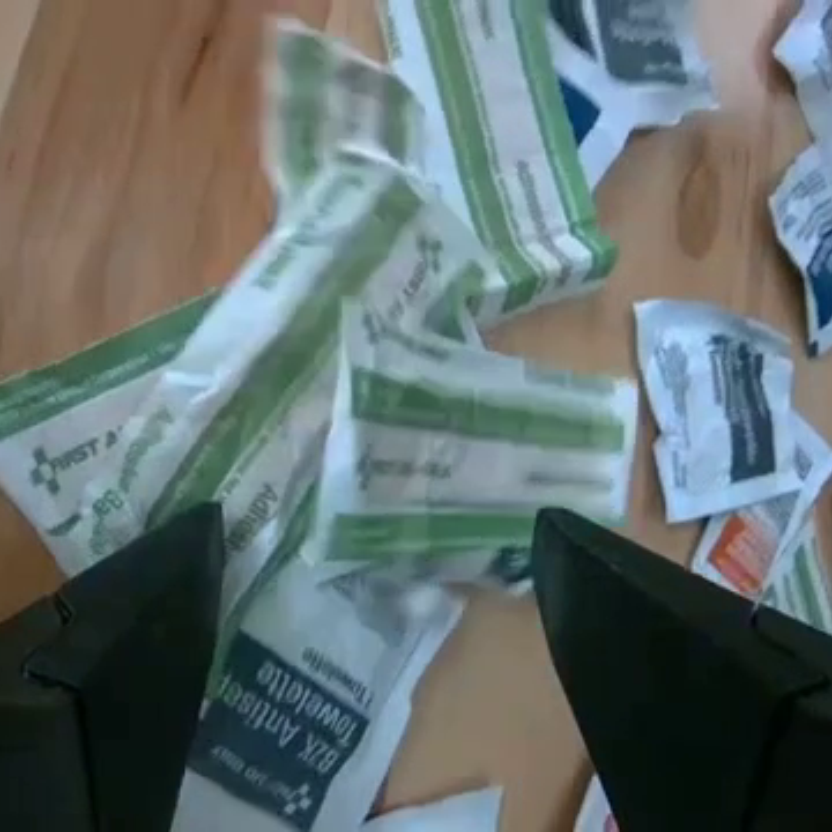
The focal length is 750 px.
If the gripper moved sideways into the green strip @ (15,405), which side of the gripper, right or left, would trail behind the contact, as the camera sees it? Answer: right
If the green-striped bandage packet @ (465,45) slid into the green strip, which way would the green strip get knocked from the camera's view, left or right? Answer: left
